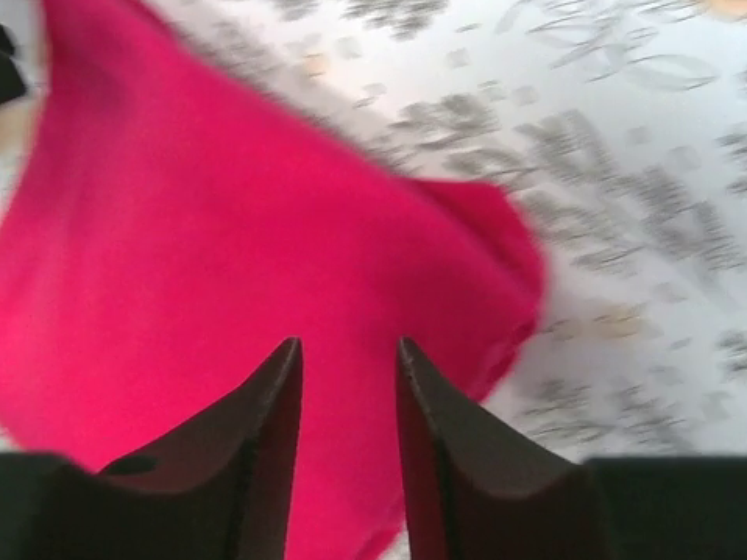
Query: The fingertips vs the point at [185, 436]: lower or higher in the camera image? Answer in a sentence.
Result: In the camera image, the fingertips appear higher than the point at [185, 436].
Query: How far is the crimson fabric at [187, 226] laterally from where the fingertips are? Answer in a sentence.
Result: Measured left/right from the fingertips, the crimson fabric sits 0.059 m left.
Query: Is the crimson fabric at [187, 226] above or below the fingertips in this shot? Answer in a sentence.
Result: The crimson fabric at [187, 226] appears above the fingertips in the shot.
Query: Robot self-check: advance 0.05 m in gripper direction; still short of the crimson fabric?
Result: Yes
